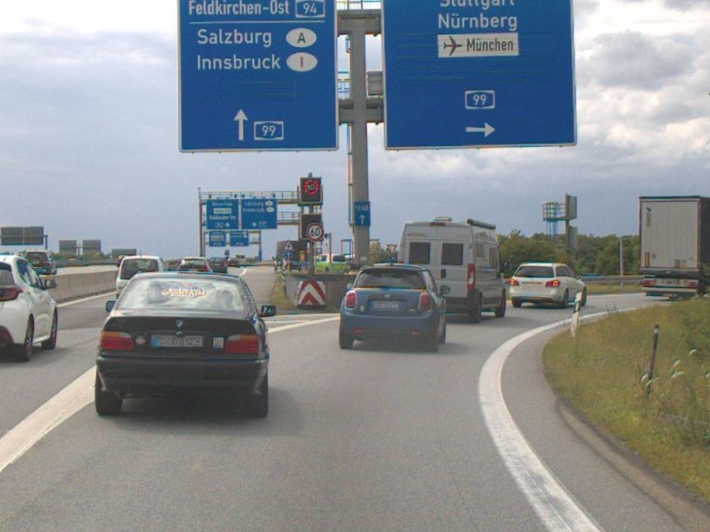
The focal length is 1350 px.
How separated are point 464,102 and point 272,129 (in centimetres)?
705

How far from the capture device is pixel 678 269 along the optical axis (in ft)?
181

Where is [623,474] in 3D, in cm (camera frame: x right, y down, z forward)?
(193, 143, 989)

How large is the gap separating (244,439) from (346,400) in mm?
3394

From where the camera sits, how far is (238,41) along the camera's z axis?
48.4m

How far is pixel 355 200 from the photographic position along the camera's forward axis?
168 feet

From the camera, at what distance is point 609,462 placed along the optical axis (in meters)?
10.3

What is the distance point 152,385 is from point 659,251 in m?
45.8

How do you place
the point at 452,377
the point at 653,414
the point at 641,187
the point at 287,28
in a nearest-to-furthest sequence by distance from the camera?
1. the point at 653,414
2. the point at 452,377
3. the point at 287,28
4. the point at 641,187

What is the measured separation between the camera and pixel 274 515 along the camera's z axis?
808cm

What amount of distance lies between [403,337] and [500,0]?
28.8m

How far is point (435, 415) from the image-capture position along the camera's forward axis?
531 inches

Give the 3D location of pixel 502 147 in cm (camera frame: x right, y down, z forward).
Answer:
(534, -413, 4945)

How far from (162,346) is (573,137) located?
129 feet

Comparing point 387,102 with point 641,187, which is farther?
point 641,187

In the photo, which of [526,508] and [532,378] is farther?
[532,378]

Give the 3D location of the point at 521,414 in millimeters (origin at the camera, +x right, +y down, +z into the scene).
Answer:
(1672, 1419, 13758)

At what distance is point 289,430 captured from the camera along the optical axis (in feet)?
39.4

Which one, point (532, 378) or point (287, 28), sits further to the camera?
point (287, 28)

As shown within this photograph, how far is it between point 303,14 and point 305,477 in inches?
1598

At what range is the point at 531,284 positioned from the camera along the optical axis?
150 feet

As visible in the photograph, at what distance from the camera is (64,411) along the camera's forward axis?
518 inches

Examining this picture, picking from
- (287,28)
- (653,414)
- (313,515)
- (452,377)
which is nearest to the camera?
(313,515)
